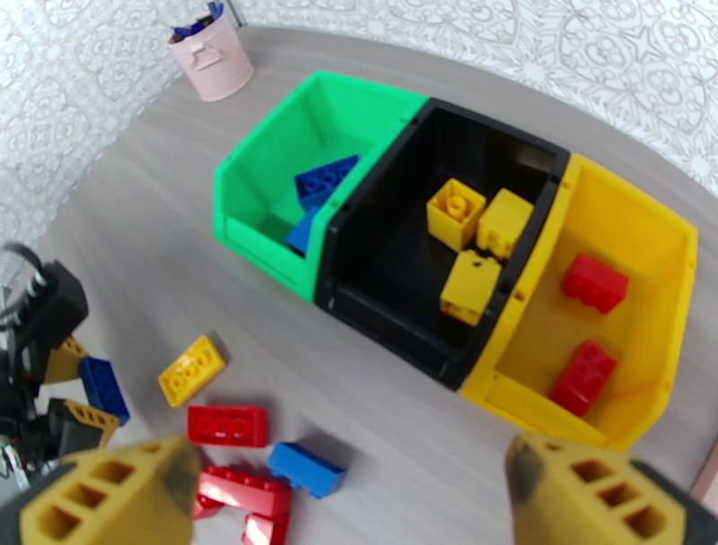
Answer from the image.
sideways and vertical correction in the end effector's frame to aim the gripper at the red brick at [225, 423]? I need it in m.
To center the red brick at [225, 423] on the tool axis, the gripper moves 0.101 m left and 0.131 m down.

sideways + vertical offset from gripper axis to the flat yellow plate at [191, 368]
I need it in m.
Move 0.143 m left and 0.120 m down.

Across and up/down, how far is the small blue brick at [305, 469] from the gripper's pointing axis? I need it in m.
The gripper should go 0.036 m left and 0.130 m down.

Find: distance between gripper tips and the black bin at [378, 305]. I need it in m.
0.158 m.

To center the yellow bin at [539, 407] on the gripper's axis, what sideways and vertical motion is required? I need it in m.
The alignment correction needed for the yellow bin at [539, 407] in the end effector's frame is 0.108 m right and 0.074 m down.

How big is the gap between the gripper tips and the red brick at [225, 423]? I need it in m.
roughly 0.204 m

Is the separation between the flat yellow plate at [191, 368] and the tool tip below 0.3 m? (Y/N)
Y.

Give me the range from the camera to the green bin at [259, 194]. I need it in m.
It's 0.331 m away.

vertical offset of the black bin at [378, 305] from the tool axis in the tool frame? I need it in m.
The TCP, moving up or down in the gripper frame to center on the black bin at [378, 305], needs to go 0.044 m down.

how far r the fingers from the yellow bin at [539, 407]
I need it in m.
About 0.153 m.

